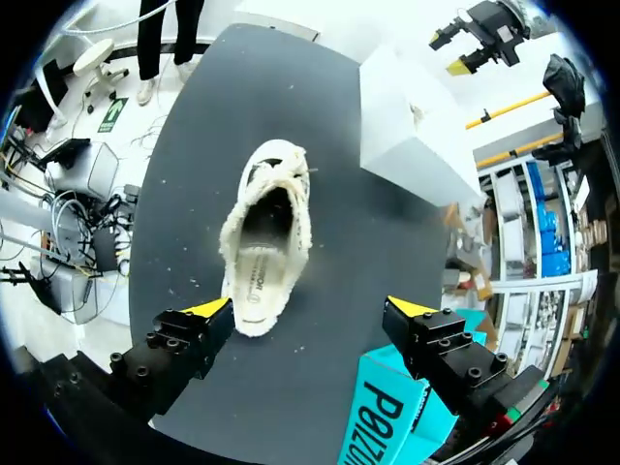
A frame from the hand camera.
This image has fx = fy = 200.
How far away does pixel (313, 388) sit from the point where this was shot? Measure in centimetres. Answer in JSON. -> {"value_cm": 28.1}
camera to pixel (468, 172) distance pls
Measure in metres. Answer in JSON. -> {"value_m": 0.411}
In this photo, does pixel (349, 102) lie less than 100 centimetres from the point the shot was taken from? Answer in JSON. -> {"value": true}
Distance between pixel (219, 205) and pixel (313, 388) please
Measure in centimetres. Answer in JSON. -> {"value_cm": 34.0}
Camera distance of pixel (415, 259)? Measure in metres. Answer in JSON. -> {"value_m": 0.422}
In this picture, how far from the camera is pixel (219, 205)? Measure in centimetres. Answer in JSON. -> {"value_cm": 26.6}
